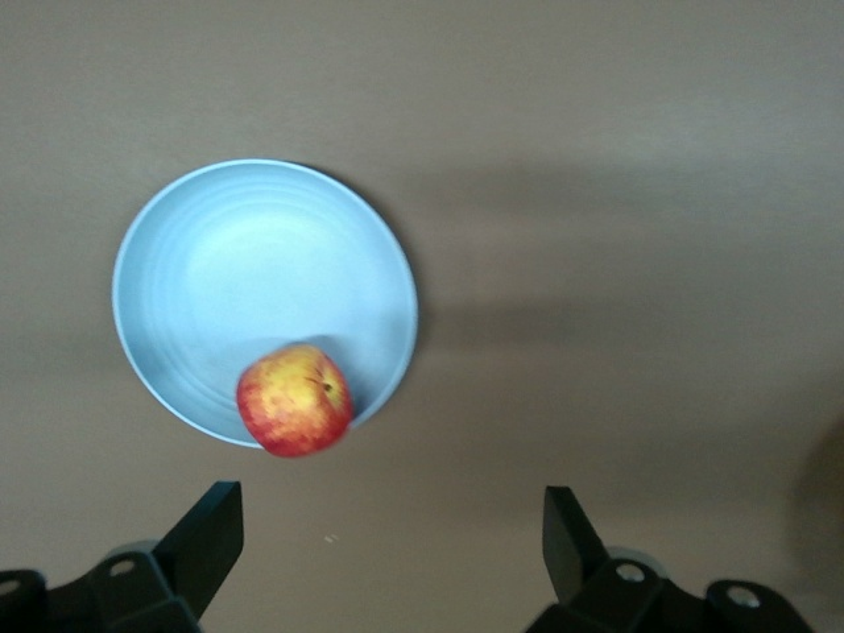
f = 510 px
What distance is the plate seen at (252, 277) from the camera at? Answer in a sentence.

The plate sits about 35.3 cm away.

Gripper vs the plate in the camera picture: move up or move down to point straight at it? Answer in a sentence.

Go up to aim at the plate.

Exercise: find the lateral displacement from the fingertips to the plate. Tell me briefly.

Around 11.0 cm to the left.

